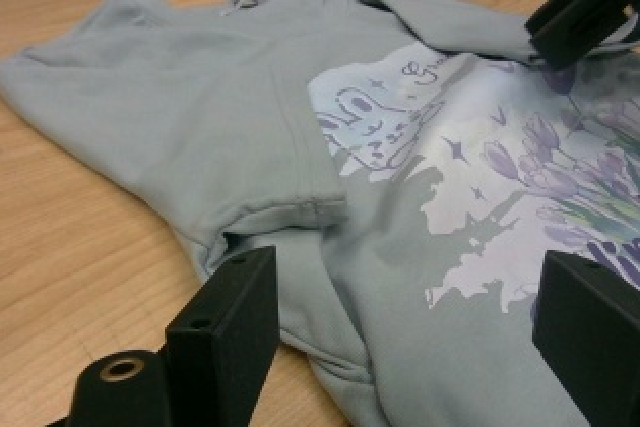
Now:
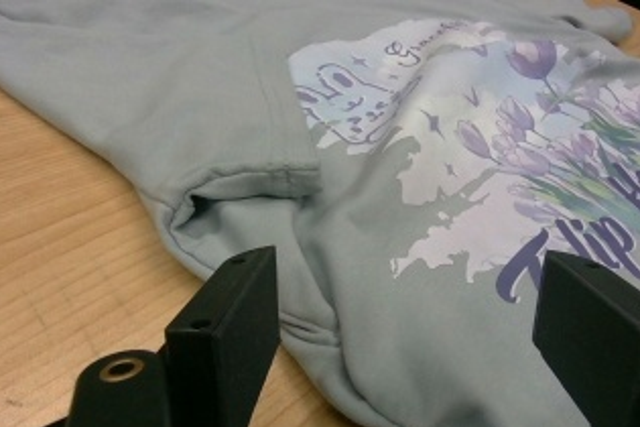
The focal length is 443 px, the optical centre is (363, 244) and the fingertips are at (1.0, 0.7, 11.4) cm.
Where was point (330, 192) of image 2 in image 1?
[356, 221]
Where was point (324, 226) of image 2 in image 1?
[354, 259]
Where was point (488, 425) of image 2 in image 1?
out of view
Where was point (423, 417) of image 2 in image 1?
out of view
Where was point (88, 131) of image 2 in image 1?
[122, 171]
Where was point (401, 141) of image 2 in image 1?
[423, 171]
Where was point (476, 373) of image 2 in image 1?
[514, 407]
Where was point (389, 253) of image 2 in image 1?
[422, 282]
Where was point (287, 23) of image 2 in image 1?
[304, 49]
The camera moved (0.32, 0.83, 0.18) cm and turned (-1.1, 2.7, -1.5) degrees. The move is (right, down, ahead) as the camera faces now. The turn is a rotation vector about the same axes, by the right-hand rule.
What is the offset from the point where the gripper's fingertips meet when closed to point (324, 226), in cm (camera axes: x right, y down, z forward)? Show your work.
In image 1: (354, 259)
Lens distortion: small
Without the rotation = (354, 259) rotated by (1.1, -2.7, 1.5) degrees = (333, 250)
Disparity in y = 250 − 226 = 24 px
Pixels from centre = 250 − 244 = 6 px
Depth = (focal length × move down − pixels from centre × move ahead) ÷ disparity = (443 × 0.83 − 6 × 0.18) ÷ 24 = (367.69 − 1.08) ÷ 24 = 366.61 ÷ 24 = 15.3 cm
Right of the camera = (x − centre x) × depth ÷ focal length = (324 − 363) × 15.3 ÷ 443 = -1.3 cm
Down from the camera = (y − centre y) × depth ÷ focal length = (226 − 244) × 15.3 ÷ 443 = -0.6 cm
Offset = (right, down, depth) − fingertips = (-1.3, -0.6, 15.3) − (1.0, 0.7, 11.4) = (-2.3, -1.3, 3.9) cm
Between the fingers? no
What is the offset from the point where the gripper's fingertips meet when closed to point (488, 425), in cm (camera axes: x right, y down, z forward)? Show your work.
In image 1: out of view, so can't triangulate
Estimated depth ≈ 12.0 cm
Right of the camera = (x − centre x) × depth ÷ focal length = (488 − 363) × 12.0 ÷ 443 = 3.4 cm
Down from the camera = (y − centre y) × depth ÷ focal length = (425 − 244) × 12.0 ÷ 443 = 4.9 cm
Offset = (right, down, depth) − fingertips = (3.4, 4.9, 12.0) − (1.0, 0.7, 11.4) = (2.4, 4.2, 0.6) cm
Between the fingers? no
